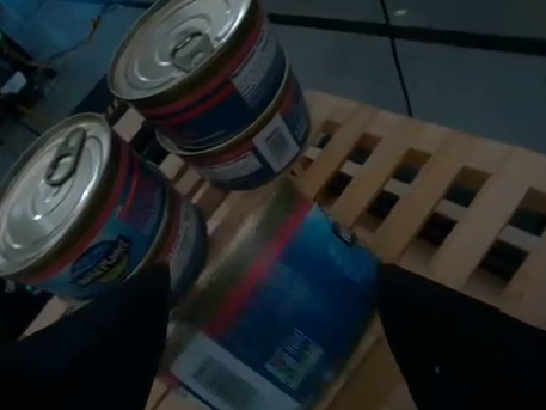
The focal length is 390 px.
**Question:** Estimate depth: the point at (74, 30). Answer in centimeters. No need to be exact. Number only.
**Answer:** 319

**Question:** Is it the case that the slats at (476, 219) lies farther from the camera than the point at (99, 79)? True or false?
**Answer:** False.

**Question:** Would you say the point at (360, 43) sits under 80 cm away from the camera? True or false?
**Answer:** False.

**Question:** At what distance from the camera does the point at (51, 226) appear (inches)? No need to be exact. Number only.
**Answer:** 6

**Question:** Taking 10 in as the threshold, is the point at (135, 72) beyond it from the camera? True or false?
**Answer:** False.

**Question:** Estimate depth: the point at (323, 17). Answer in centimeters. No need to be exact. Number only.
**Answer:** 186

